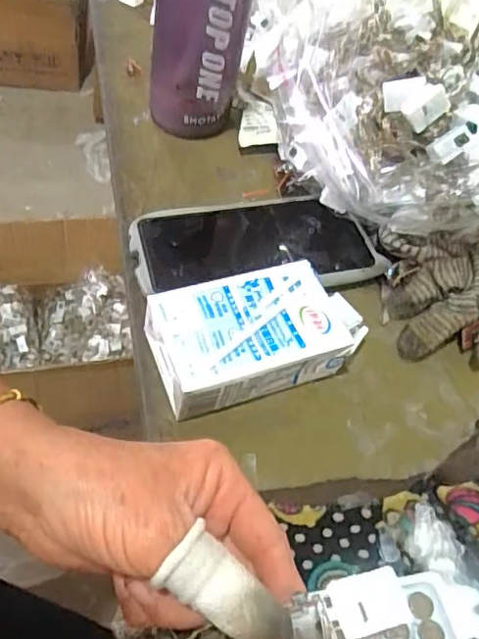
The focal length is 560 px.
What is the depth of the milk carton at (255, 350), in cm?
34.4
